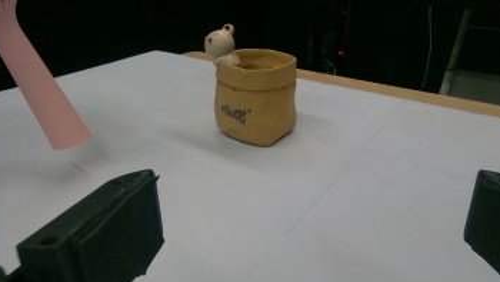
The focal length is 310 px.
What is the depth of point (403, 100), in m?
0.406
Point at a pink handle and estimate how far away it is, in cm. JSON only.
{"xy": [65, 129], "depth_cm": 25.2}
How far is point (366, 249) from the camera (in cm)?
20.1
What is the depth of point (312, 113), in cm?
37.4
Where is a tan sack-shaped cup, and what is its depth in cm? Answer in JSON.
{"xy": [255, 103], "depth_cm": 28.5}
